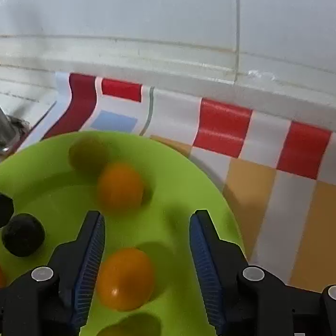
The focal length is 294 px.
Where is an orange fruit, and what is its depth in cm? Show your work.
Position in the image: (119, 186)
Endpoints: (114, 162), (128, 211)
Apparent size = sqrt((128 - 114)^2 + (211 - 162)^2) = 51 px
True size: about 3.5 cm
Depth = focal length * true size / apparent size = 294 * 3.5 / 51 = 20.2 cm
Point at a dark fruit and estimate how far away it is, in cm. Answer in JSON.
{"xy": [23, 233], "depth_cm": 17.3}
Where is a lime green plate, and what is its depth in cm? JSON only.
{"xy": [190, 174], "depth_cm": 19.3}
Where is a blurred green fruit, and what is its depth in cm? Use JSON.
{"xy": [88, 153], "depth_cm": 21.7}
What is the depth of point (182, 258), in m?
0.17
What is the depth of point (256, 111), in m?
0.22
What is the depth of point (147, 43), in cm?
24.1
